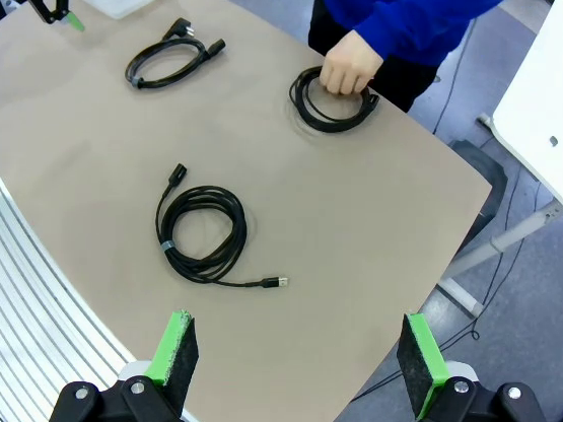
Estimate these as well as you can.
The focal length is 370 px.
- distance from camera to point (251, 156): 0.575 metres
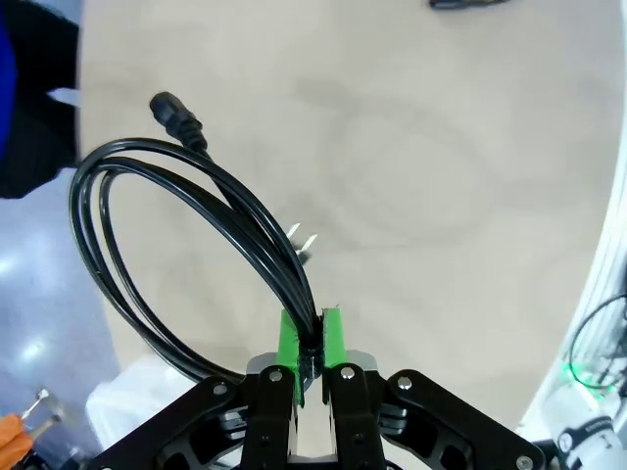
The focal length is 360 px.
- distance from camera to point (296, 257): 0.137 metres
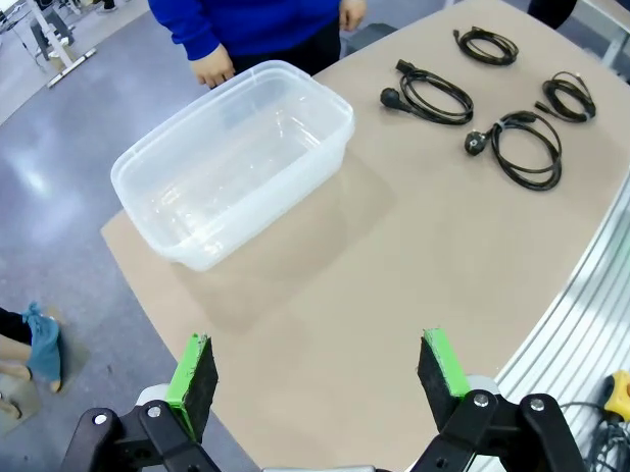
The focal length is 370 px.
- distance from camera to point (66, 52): 2.326 metres
